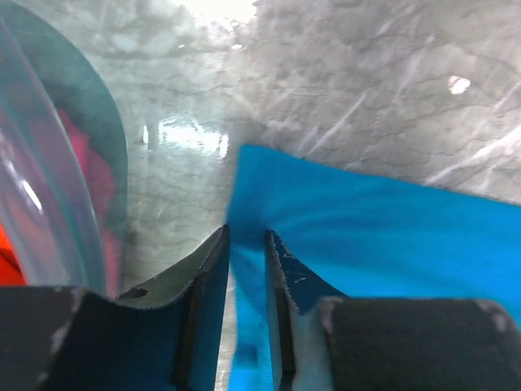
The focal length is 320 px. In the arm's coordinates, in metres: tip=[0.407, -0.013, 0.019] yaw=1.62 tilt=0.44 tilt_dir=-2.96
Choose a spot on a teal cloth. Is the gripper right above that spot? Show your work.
Teal cloth: at (378, 236)
Going straight down, the gripper lands at: (248, 228)
Error right in the picture ~ 0.062 m
Error up in the picture ~ 0.000 m
Picture right, in the arm's axes = (cos(yaw), sin(yaw)) = (cos(1.62), sin(1.62)) = (-0.049, 0.999)
Picture up, in the arm's axes = (-sin(yaw), cos(yaw)) = (-0.999, -0.049)
Move = error right * picture right + error up * picture up = 0.062 * (-0.049, 0.999) + 0.000 * (-0.999, -0.049) = (-0.003, 0.062) m
Target = tip + move = (0.407, -0.013) + (-0.003, 0.062) = (0.404, 0.049) m
Distance to move = sqrt((-0.003)**2 + 0.062**2) = 0.062 m
Lined up (within 0.02 m)? 0.062 >= 0.02, so no
